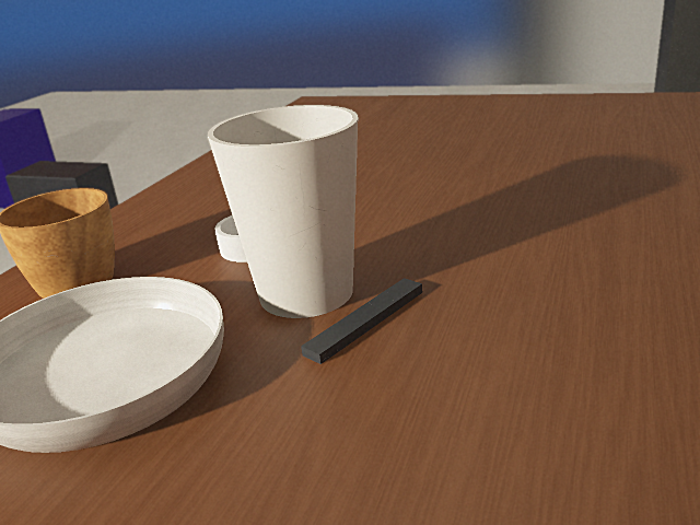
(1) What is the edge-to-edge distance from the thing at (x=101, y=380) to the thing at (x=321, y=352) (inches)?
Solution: 1.6
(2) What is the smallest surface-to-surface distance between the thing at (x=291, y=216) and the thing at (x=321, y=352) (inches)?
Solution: 0.7
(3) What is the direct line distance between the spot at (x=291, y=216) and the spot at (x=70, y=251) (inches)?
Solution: 6.3
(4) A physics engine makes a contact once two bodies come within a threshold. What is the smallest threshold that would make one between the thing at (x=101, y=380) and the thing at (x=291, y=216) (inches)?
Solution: 1.1
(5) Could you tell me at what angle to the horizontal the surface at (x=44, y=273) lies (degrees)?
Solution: 78
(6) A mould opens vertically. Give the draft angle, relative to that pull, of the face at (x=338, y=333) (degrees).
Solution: 89
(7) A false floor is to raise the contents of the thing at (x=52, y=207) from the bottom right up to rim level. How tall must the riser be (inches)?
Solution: 1.9
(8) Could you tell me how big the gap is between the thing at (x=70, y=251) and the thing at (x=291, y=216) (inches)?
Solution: 3.8
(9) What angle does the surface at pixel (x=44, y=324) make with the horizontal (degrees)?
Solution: 67
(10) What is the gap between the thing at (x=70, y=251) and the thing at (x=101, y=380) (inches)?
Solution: 1.1
